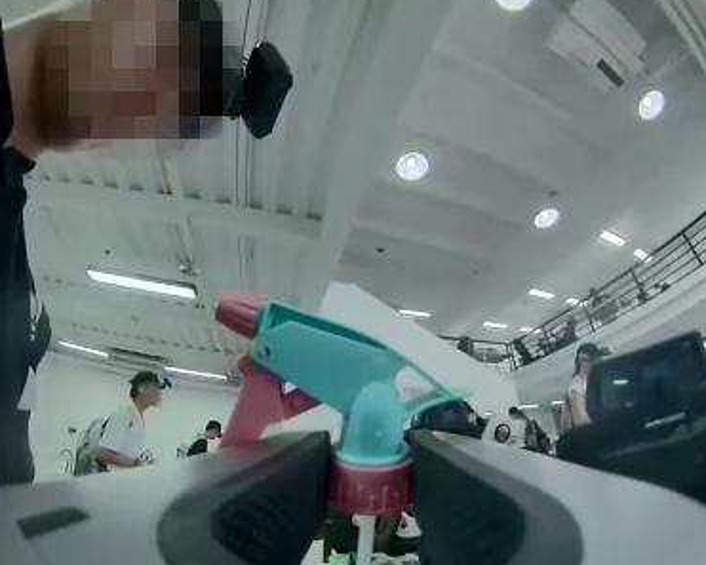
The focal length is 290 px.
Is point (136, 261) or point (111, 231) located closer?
point (111, 231)

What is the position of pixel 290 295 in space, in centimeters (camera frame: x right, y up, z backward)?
(-73.1, -15.3, -331.0)

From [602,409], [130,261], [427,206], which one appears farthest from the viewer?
[427,206]

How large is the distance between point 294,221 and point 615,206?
5.98m

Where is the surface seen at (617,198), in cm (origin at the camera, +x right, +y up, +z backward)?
(502.3, 165.2, -414.9)

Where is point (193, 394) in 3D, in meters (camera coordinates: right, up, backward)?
(-2.938, -2.026, -4.714)

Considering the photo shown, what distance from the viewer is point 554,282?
5.34m

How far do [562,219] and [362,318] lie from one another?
14.490ft

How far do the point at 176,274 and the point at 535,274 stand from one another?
654.8 centimetres

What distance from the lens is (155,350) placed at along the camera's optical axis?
4.49m

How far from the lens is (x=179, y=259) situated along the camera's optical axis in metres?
2.72

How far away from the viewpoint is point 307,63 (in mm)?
1317

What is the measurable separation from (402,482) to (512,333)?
7181 mm

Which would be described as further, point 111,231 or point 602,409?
point 111,231

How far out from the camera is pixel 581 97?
3.11 meters

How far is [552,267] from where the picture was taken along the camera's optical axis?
5.45 metres

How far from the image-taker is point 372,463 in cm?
9.5

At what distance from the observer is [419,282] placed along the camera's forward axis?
6059mm

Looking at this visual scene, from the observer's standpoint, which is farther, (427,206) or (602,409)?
(427,206)

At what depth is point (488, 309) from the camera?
620.1 cm

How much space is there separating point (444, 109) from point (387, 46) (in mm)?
3012

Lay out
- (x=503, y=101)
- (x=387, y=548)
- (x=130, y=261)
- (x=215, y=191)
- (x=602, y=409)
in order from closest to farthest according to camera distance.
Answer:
(x=602, y=409)
(x=387, y=548)
(x=215, y=191)
(x=130, y=261)
(x=503, y=101)

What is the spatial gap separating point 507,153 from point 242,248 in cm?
417.0
